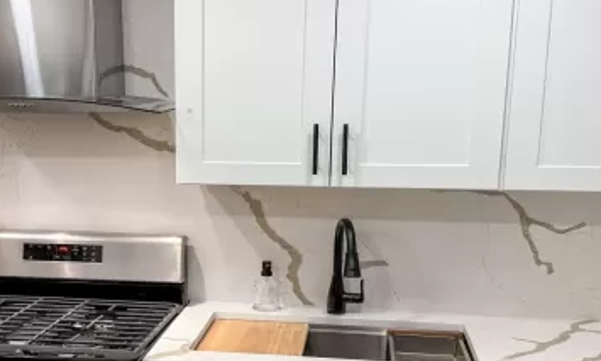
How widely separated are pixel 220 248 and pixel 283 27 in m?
0.83

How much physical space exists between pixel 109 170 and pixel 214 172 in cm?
54

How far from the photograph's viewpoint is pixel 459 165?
2272 mm

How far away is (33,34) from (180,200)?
76 centimetres

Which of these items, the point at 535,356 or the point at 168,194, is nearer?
the point at 535,356

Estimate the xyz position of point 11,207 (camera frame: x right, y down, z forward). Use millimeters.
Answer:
(-1081, 99, 2671)

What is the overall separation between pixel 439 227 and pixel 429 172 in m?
0.38

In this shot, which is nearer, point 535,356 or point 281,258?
point 535,356

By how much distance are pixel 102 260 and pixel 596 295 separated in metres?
1.67

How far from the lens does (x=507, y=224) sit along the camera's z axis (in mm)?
2597

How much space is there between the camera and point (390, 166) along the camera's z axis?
2288 millimetres

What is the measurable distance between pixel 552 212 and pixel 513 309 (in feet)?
1.13

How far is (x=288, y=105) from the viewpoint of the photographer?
2.28m

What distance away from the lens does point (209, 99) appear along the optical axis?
2.29 meters

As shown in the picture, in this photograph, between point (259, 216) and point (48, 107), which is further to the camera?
point (259, 216)

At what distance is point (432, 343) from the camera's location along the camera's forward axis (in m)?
2.51

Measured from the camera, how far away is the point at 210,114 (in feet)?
7.52

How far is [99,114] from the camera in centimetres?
262

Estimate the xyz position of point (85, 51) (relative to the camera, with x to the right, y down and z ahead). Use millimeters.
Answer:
(-676, -406, 2298)

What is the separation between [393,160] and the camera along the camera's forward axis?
2284 millimetres

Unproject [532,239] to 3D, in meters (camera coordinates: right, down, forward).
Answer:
(0.75, 0.20, 2.60)
